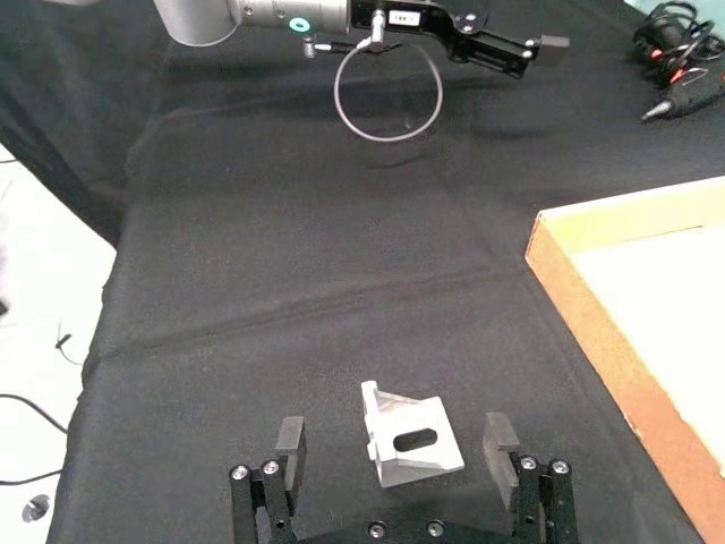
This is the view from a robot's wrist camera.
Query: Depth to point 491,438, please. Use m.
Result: 0.151 meters
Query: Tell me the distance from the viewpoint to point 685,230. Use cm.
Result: 30.2 centimeters
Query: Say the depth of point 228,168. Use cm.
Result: 37.2 centimeters
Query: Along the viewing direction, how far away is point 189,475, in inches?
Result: 8.4 inches
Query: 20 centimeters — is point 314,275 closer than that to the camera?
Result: no
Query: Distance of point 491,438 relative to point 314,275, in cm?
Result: 16.7 centimeters
